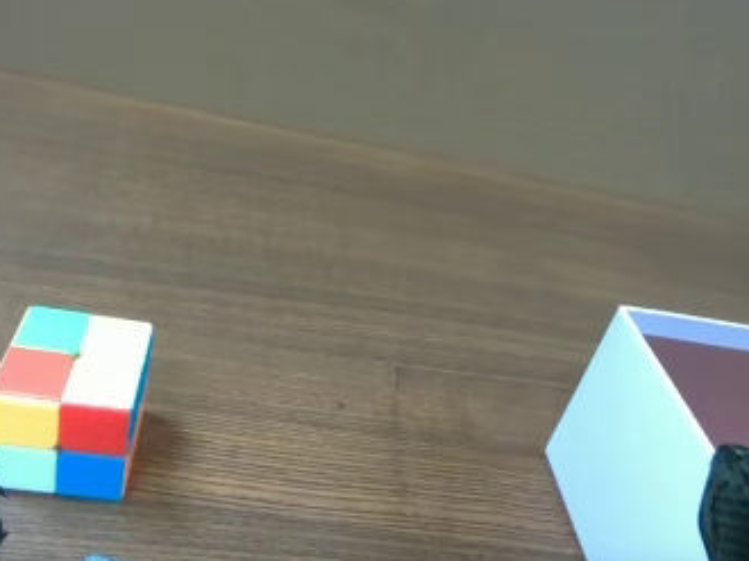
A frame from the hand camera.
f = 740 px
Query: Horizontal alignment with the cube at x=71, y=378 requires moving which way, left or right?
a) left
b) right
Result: a
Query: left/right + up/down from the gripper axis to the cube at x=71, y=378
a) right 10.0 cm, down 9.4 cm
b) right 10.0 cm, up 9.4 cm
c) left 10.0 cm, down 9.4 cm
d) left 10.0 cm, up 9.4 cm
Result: c
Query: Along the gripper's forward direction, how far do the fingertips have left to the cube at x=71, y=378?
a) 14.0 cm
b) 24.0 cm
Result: a
